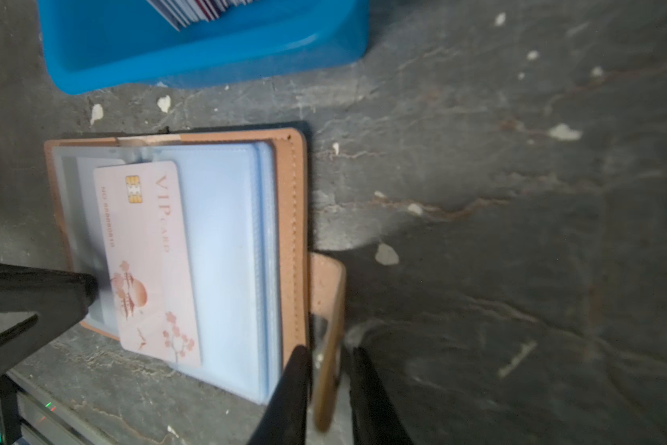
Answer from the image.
Query: In gripper-forward terms, how far away is the pale-pink credit card from the tips?
Result: Approx. 3.4 centimetres.
Query: Should the jaws be shifted right to match up with the pale-pink credit card?
Result: No.
